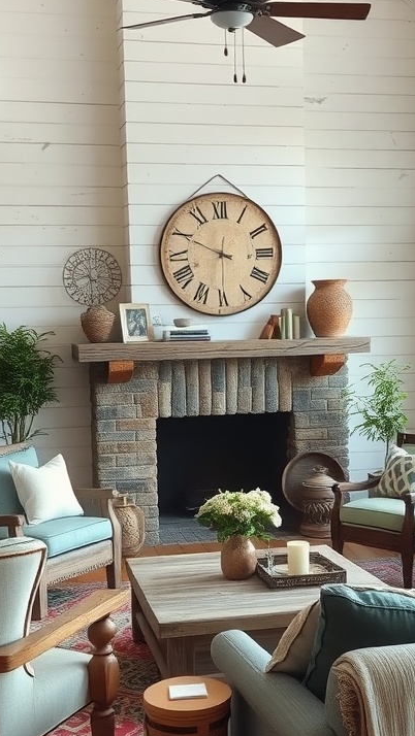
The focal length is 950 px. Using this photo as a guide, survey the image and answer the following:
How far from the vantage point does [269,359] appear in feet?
21.4

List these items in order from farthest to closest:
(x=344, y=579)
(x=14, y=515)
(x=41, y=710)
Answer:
1. (x=14, y=515)
2. (x=344, y=579)
3. (x=41, y=710)

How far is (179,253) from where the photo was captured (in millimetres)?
6347

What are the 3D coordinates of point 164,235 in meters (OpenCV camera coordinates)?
(-0.28, -0.87, 6.32)

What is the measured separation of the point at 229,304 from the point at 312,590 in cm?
298

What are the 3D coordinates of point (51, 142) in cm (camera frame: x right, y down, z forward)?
(-103, -149, 639)

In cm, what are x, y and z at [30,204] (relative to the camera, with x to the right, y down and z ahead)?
(-117, -108, 637)

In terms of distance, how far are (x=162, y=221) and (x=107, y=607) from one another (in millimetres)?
3731

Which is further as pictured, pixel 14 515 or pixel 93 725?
pixel 14 515

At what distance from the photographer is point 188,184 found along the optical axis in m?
6.38

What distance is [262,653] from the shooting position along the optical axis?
277 cm

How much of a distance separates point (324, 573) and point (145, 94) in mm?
3672

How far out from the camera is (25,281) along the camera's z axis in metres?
6.37

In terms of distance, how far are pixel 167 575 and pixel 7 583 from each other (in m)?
1.54

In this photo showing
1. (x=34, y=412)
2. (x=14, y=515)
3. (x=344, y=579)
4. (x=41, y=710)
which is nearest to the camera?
(x=41, y=710)

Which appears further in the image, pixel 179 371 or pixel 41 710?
pixel 179 371

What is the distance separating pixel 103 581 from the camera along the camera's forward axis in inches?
216

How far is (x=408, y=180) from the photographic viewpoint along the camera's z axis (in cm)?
695

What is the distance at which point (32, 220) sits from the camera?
6.37 m

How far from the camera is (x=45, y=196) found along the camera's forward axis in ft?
21.0

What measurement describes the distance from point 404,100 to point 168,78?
5.81 feet

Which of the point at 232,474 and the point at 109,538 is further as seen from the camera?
the point at 232,474

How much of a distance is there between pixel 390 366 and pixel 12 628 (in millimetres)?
4777
